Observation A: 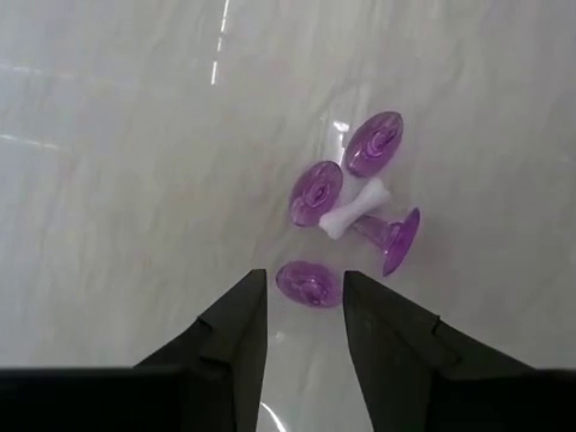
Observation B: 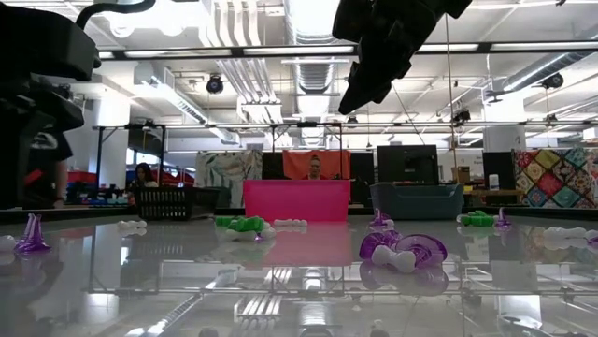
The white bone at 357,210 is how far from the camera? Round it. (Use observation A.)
About 13 centimetres.
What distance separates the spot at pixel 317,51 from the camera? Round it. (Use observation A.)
About 13 centimetres.
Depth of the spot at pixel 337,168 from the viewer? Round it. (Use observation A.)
About 13 centimetres.
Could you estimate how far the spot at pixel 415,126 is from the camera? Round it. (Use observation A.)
About 13 centimetres.
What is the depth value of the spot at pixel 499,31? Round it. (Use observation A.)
About 13 centimetres.
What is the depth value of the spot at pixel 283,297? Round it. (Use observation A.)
About 14 centimetres.
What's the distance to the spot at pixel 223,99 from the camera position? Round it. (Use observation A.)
About 13 centimetres.
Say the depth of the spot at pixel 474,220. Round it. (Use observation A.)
About 14 centimetres.
